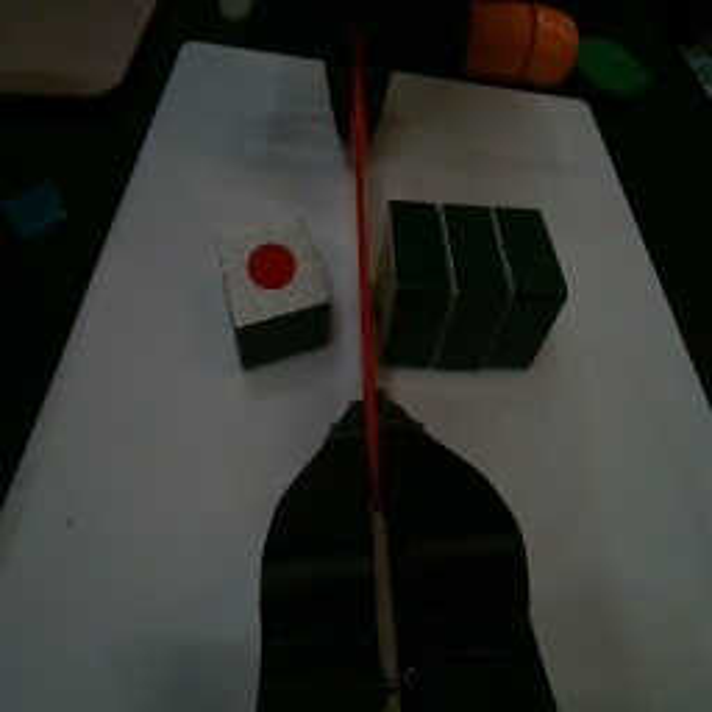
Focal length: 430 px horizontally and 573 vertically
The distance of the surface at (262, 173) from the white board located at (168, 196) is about 4 centimetres.
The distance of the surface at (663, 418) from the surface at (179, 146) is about 23 centimetres.
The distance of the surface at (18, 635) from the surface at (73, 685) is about 2 centimetres.
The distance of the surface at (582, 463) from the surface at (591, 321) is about 5 centimetres.
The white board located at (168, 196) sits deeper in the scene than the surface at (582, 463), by 4 centimetres.
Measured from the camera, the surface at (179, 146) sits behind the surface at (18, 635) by 9 centimetres.
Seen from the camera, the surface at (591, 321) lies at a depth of 19 centimetres.
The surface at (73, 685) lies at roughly 12 centimetres from the camera.
